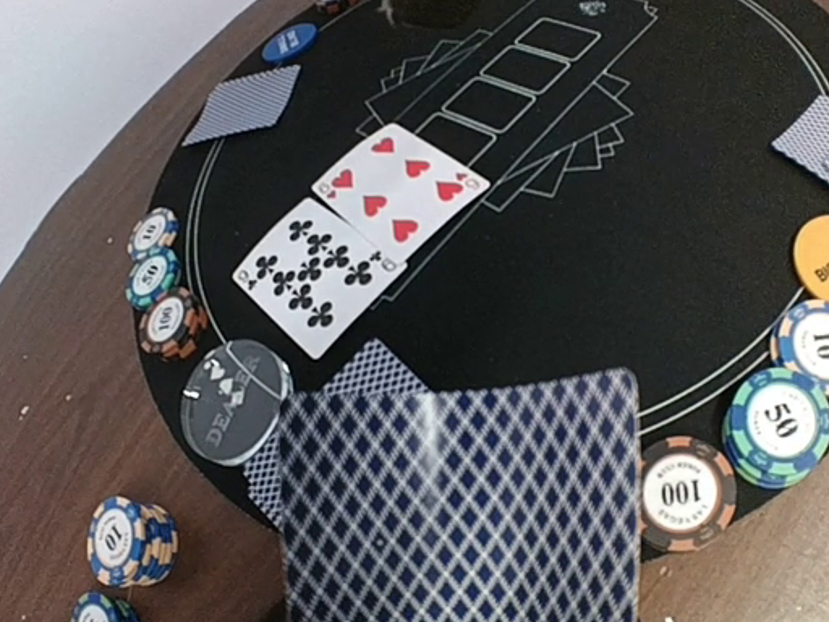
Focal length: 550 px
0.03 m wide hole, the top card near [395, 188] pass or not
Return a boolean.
false
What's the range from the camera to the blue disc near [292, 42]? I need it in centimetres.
38.1 cm.
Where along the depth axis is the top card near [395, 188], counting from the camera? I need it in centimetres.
The camera is 27.5 cm from the top card near [395, 188].
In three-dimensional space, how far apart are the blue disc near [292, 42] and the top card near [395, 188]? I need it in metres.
Somewhere around 0.209 m.
